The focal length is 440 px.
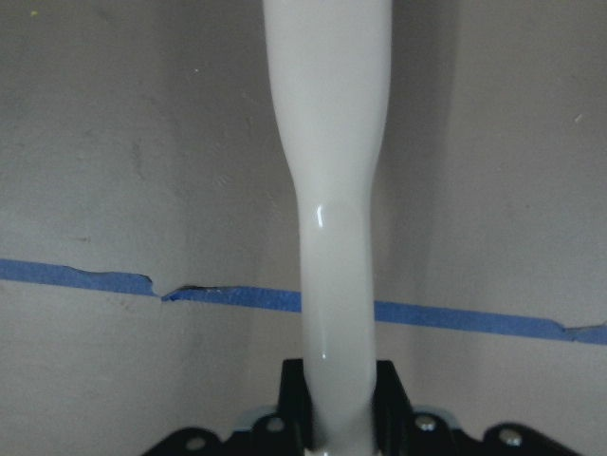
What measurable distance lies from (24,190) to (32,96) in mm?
41

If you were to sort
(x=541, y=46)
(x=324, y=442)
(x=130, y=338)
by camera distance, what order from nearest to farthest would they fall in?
1. (x=324, y=442)
2. (x=541, y=46)
3. (x=130, y=338)

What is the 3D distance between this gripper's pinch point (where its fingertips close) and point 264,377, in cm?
6.2

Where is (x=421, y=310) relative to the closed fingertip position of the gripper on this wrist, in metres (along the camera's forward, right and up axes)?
(0.042, 0.041, 0.021)

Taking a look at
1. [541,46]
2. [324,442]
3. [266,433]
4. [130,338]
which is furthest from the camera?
[130,338]

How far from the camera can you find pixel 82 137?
187 mm

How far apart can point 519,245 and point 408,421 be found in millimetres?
114

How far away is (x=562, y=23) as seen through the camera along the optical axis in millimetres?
175

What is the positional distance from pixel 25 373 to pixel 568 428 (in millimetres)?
267

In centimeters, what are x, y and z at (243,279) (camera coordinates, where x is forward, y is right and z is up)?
(20.0, -3.0, -2.5)

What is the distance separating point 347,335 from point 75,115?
0.147 meters

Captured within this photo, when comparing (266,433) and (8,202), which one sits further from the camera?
(8,202)

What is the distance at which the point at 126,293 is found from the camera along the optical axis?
0.662 ft

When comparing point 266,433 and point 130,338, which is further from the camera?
point 130,338

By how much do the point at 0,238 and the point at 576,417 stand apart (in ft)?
0.932

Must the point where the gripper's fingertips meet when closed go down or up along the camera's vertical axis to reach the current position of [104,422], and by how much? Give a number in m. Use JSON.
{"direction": "down", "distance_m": 0.038}

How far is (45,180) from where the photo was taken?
0.627 ft

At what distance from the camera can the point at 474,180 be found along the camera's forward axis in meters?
0.189

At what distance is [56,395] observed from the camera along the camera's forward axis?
21.4 cm

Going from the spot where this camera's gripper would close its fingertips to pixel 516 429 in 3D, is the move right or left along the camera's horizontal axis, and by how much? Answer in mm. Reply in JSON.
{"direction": "right", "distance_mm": 39}

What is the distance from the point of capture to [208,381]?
21.1cm

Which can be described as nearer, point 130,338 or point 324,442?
point 324,442

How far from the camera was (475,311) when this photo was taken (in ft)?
0.662

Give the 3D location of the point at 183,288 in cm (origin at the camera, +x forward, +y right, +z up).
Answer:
(20.1, -5.8, -2.9)

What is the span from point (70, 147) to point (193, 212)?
0.193ft

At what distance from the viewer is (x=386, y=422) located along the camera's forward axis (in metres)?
0.126

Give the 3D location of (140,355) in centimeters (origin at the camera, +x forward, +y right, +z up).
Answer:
(20.8, -8.0, -6.2)
